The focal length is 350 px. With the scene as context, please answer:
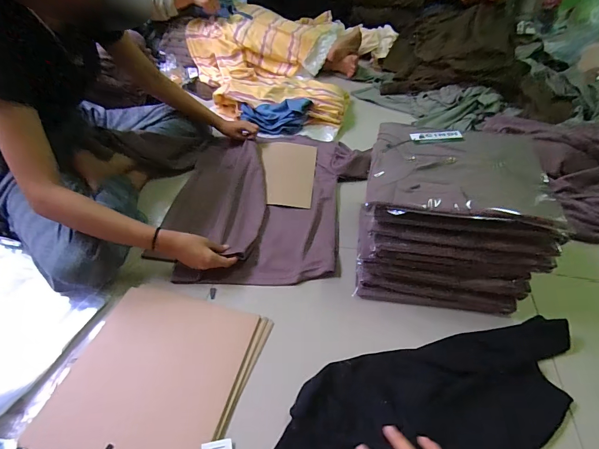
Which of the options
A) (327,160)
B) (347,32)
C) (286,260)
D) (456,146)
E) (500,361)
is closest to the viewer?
(500,361)

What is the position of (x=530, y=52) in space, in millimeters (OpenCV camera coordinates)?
(911, -680, 1380)

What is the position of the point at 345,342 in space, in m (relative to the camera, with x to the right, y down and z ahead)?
(0.078, 0.197, 0.585)

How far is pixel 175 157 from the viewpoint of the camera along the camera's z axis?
35.29 inches

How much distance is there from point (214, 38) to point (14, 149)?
107.4 centimetres

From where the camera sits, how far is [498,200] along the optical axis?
1.675 ft

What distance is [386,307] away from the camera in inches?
25.39

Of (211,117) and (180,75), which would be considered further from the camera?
(180,75)

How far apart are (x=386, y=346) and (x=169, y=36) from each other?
1473mm

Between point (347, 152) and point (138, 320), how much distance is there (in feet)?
2.158

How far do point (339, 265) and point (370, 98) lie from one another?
2.611 ft

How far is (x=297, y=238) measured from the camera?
0.740 metres

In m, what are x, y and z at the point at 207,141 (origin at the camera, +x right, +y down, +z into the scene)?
(-0.258, -0.234, 0.985)

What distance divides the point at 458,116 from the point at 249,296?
862 mm

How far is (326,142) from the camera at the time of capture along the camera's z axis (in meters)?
1.037

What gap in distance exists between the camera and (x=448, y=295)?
63.9 cm

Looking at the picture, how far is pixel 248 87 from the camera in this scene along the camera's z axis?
1.137 m

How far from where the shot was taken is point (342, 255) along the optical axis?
0.743 m

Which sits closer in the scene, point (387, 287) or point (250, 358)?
point (250, 358)

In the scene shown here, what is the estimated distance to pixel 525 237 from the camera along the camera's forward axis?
52.2cm

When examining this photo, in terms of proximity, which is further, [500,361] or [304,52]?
[304,52]

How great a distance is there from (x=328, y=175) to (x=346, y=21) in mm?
1278

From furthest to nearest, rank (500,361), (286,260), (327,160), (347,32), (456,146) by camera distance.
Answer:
1. (347,32)
2. (327,160)
3. (286,260)
4. (456,146)
5. (500,361)
